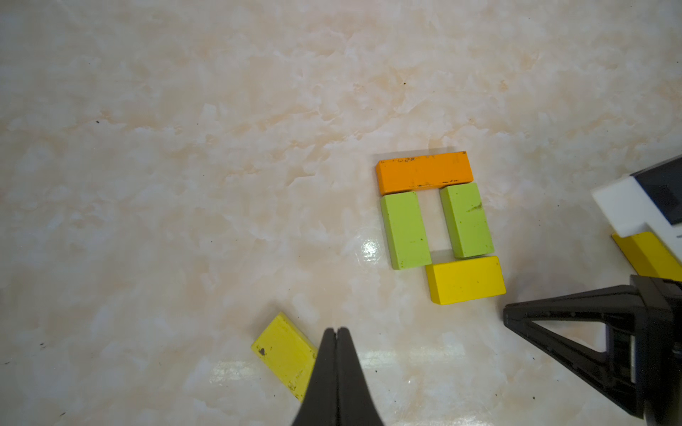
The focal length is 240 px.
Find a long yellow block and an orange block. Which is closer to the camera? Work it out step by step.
Long yellow block: pixel (283, 354), depth ≈ 17.2 cm
Orange block: pixel (424, 173), depth ≈ 21.6 cm
Depths: 17.2 < 21.6
Closer to the camera: long yellow block
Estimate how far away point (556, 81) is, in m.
0.275
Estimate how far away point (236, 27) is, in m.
0.243
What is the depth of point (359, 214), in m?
0.215
